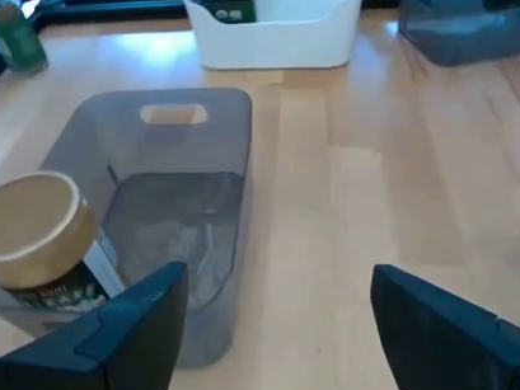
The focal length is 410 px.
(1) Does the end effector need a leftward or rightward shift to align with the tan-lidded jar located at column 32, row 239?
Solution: My answer: left.
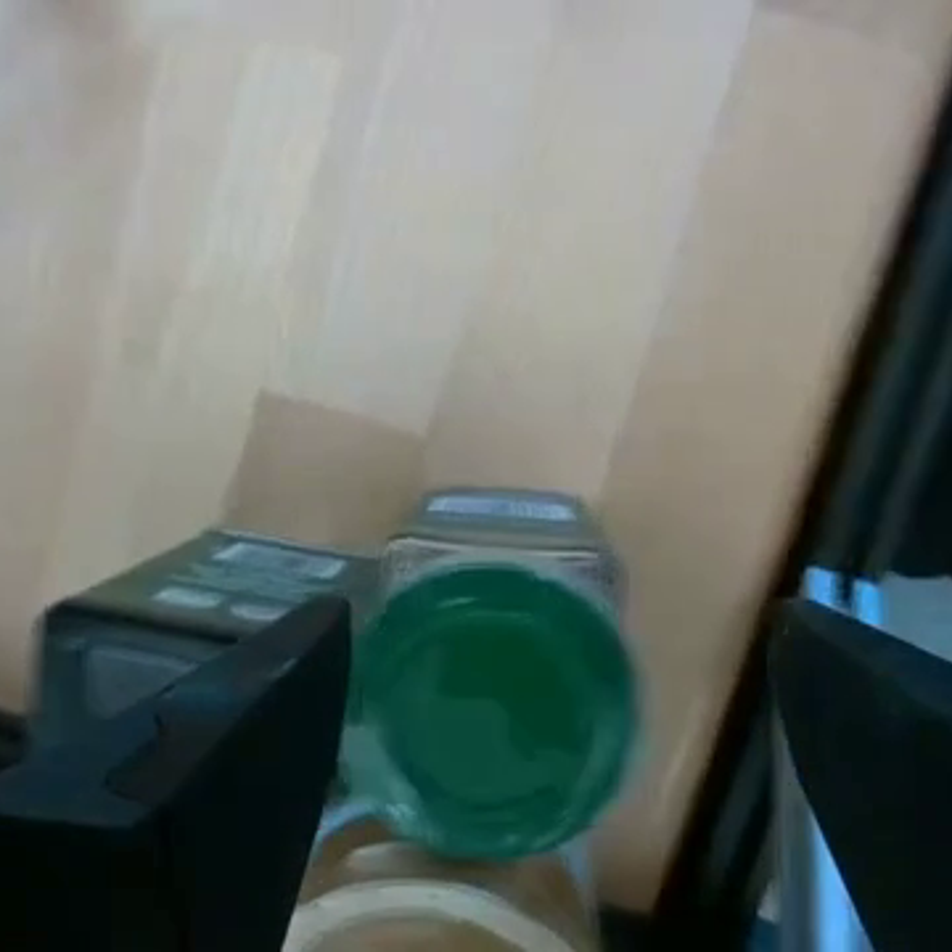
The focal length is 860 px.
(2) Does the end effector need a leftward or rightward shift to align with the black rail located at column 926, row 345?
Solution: My answer: right.
